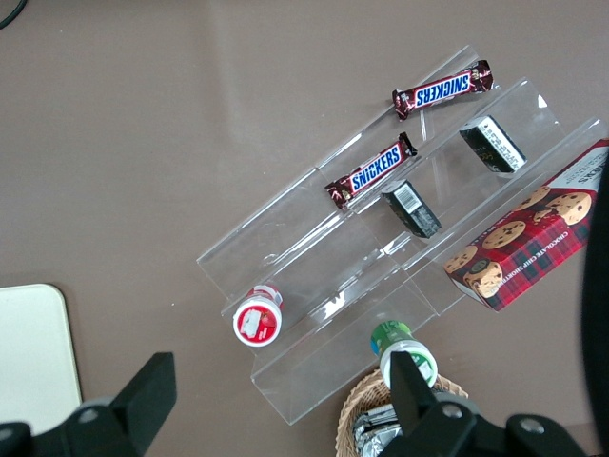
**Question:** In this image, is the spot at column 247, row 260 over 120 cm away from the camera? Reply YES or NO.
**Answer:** NO

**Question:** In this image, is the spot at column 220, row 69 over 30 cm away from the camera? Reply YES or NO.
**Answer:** YES

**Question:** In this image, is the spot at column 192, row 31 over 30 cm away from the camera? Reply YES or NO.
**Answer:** YES

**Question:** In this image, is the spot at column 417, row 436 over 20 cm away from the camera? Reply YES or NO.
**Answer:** NO

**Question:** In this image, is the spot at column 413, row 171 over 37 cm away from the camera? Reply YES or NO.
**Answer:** YES

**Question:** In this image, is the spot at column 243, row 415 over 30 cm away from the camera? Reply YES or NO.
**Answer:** YES

